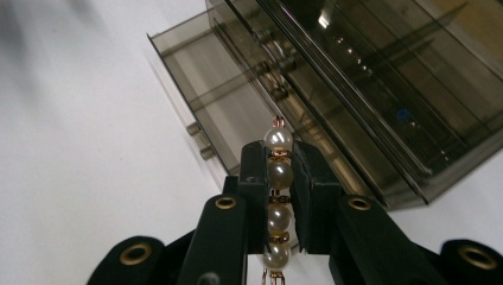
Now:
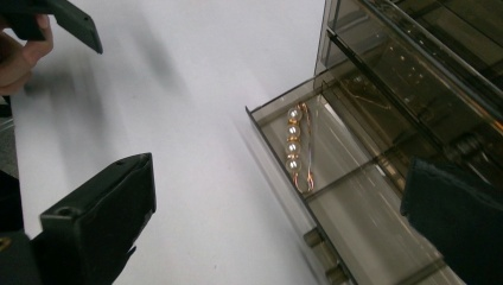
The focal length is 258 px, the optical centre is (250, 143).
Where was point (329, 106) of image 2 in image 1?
[221, 40]
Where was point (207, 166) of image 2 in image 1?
[118, 87]
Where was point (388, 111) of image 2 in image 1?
[243, 29]
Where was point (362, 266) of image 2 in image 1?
[232, 152]
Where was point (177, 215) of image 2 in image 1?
[91, 123]
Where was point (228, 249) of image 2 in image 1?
[132, 146]
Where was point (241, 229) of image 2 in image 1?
[143, 132]
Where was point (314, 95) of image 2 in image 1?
[211, 32]
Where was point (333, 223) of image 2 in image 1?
[215, 124]
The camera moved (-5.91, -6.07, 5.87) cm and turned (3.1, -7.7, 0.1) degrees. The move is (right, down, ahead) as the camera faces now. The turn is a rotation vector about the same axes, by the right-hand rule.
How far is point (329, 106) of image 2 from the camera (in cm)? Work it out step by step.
Same point in image 1: (221, 40)
Lens distortion: small
Without the rotation = (221, 40) rotated by (-3.1, 7.7, -0.1) degrees = (256, 56)
Shift in x = 256 − 329 = -73 px
Pixels from centre = 256 − 250 = 6 px
Depth = (focal length × move right − pixels from centre × move ahead) ÷ shift = (258 × (-5.91) − 6 × 5.87) ÷ (-73) = (-1524.78 − 35.22) ÷ (-73) = -1560 ÷ (-73) = 21.4 cm
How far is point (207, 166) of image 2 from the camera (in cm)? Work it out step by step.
Same point in image 1: (118, 87)
Lens distortion: small
Without the rotation = (118, 87) rotated by (-3.1, 7.7, -0.1) degrees = (160, 104)
Shift in y = 104 − 166 = -62 px
Pixels from centre = 104 − 143 = -39 px
Depth = (focal length × move down − pixels from centre × move ahead) ÷ shift = (258 × (-6.07) − (-39) × 5.87) ÷ (-62) = (-1566.06 − (-228.93)) ÷ (-62) = -1337.13 ÷ (-62) = 21.6 cm
